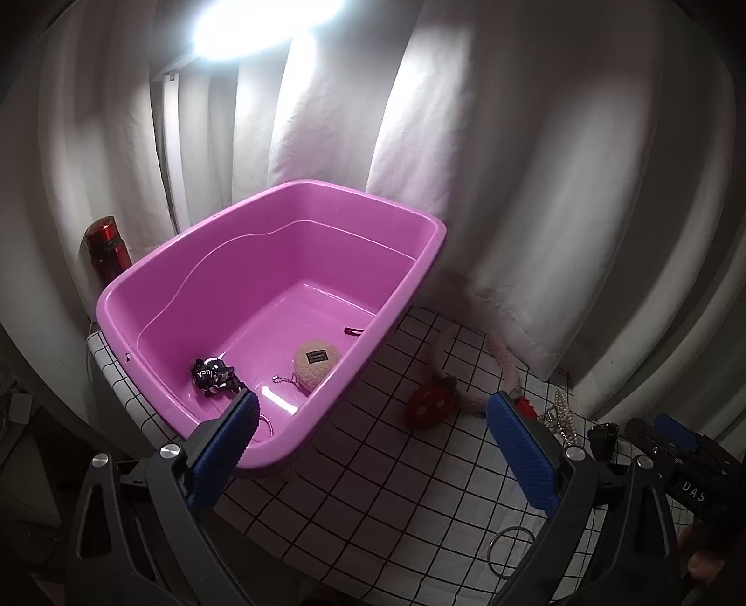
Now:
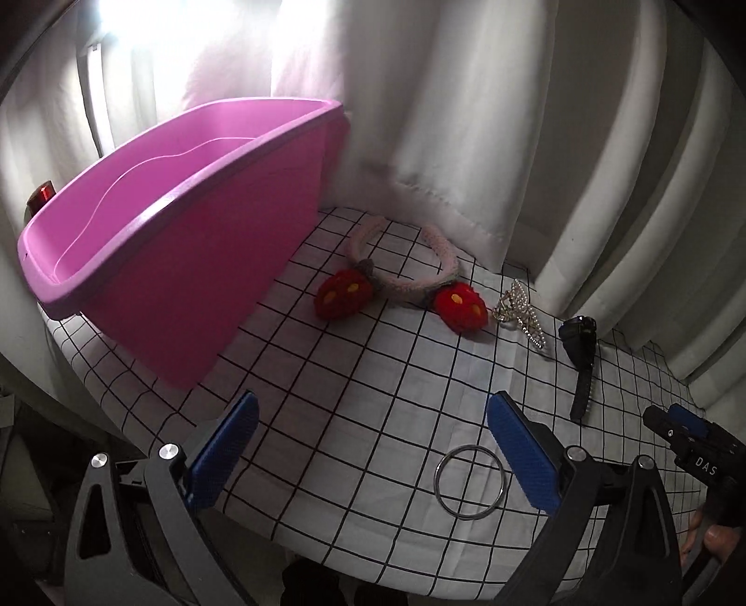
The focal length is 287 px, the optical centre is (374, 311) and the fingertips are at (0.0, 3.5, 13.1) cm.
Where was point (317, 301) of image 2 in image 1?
[408, 411]
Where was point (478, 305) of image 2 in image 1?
[531, 416]
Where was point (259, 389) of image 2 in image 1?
[355, 482]
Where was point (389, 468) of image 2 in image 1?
[457, 544]
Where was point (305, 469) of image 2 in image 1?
[395, 546]
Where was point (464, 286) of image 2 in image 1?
[523, 402]
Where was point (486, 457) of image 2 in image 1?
[525, 535]
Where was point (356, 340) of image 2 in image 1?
[437, 445]
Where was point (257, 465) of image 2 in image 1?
[355, 544]
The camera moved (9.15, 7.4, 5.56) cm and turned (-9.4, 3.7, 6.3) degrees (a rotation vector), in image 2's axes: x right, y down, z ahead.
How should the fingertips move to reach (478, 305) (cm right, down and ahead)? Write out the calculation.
Match in image 1: (531, 416)
Lens distortion: too large to triangulate
Depth by eye ≈ 31.3 cm
Right of the camera ≈ 11.9 cm
Down from the camera ≈ -0.7 cm
From the fingertips = (right, down, depth) − fingertips = (11.9, -0.7, 31.3) − (0.0, 3.5, 13.1) = (11.9, -4.2, 18.2) cm
Between the fingers? no
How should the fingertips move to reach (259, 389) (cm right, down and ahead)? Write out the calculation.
Match in image 1: (355, 482)
Lens distortion: too large to triangulate
Depth by eye ≈ 25.7 cm
Right of the camera ≈ -11.2 cm
Down from the camera ≈ 7.6 cm
From the fingertips = (right, down, depth) − fingertips = (-11.2, 7.6, 25.7) − (0.0, 3.5, 13.1) = (-11.2, 4.1, 12.6) cm
Between the fingers? no
